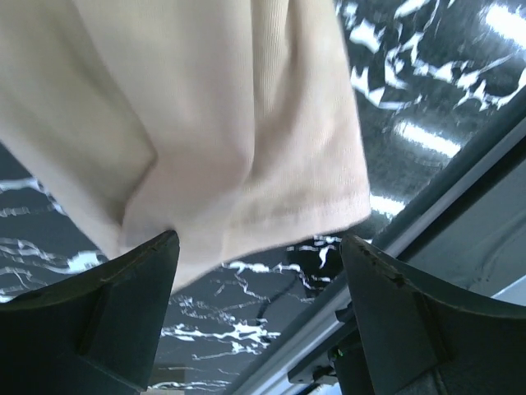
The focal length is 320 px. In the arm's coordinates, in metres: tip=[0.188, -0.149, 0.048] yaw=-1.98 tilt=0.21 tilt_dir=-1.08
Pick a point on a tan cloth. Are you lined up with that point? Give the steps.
Tan cloth: at (200, 118)
Going straight down, the gripper lands at: (254, 207)
Error right in the image ≈ -0.022 m
Error up in the image ≈ 0.053 m
Image right, in the arm's axes = (cos(yaw), sin(yaw)) = (cos(-1.98), sin(-1.98)) = (-0.398, -0.917)
Image up, in the arm's axes = (-sin(yaw), cos(yaw)) = (0.917, -0.398)
Move = error right * image right + error up * image up = -0.022 * (-0.398, -0.917) + 0.053 * (0.917, -0.398) = (0.057, -0.001) m
Goal = tip + move = (0.188, -0.149) + (0.057, -0.001) = (0.245, -0.150) m
Distance to move = sqrt(0.057^2 + (-0.001)^2) = 0.057 m
Lined up (within 0.02 m)? 0.057 >= 0.02, so no
